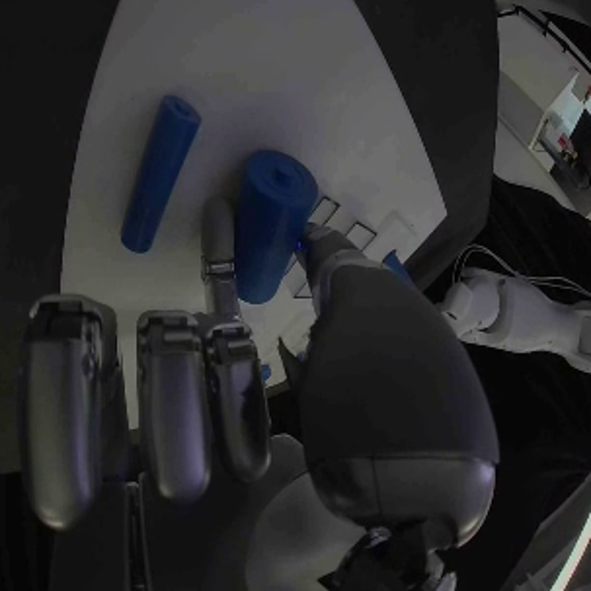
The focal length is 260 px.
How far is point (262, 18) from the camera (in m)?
0.075
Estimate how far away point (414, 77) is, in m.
0.125
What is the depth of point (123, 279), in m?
0.125
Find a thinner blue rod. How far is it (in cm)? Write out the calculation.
Pixel: (160, 168)
Edge pixels: (127, 247), (185, 103)
Span in pixels = sqrt((185 - 127)**2 + (247 - 103)**2) = 155 px
True span ~ 5.0 cm
Distance = focal length * true span / span in pixels = 260 * 5.0 / 155 = 8.4 cm
